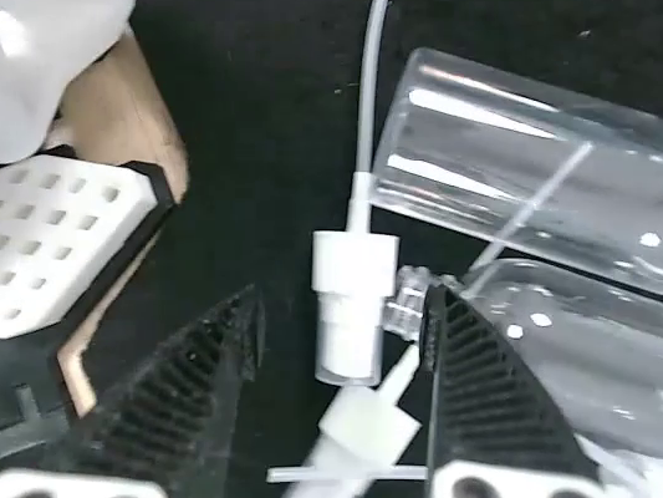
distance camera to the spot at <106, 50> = 166 mm
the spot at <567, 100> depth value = 168 mm
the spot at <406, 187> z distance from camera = 167 mm
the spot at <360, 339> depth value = 157 mm
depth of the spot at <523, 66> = 170 mm
